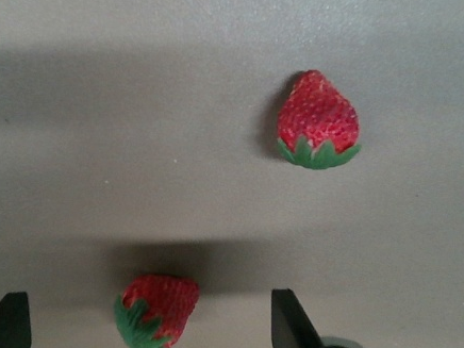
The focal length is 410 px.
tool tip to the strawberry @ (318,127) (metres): 0.092
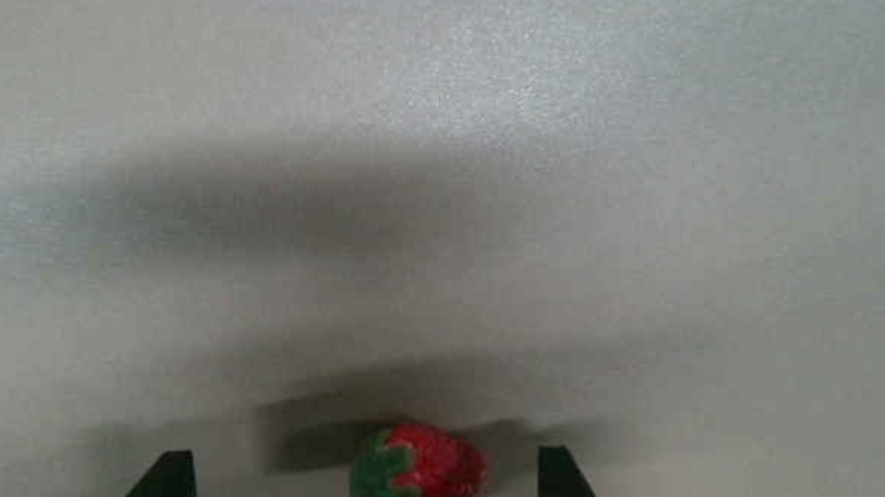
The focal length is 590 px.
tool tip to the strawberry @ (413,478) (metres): 0.025
